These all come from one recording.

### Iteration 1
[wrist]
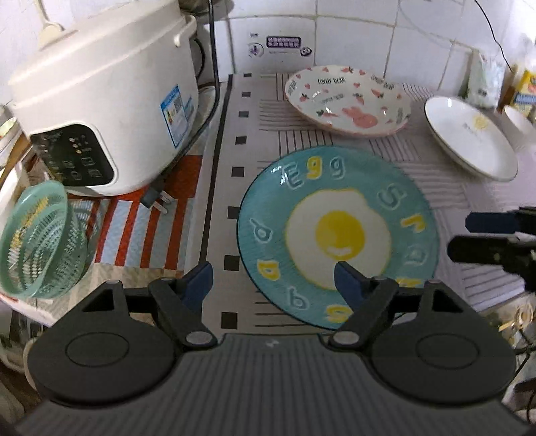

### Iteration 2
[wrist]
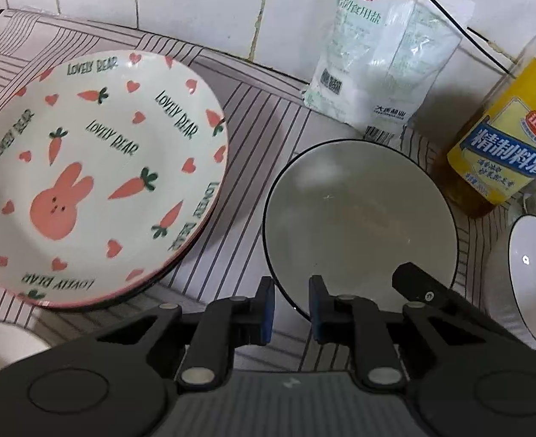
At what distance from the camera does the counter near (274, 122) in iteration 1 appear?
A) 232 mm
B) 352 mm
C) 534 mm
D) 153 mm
B
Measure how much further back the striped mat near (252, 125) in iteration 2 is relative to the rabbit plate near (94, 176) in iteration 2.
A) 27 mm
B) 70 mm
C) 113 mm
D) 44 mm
B
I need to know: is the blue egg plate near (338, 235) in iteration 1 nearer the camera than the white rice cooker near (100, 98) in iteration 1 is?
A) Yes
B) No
B
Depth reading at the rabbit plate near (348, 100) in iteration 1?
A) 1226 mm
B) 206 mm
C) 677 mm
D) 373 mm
D
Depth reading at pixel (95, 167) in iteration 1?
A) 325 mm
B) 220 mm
B
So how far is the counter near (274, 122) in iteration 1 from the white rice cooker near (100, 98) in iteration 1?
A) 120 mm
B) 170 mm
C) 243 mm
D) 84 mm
C
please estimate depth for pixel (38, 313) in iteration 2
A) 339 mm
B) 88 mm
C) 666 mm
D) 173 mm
D
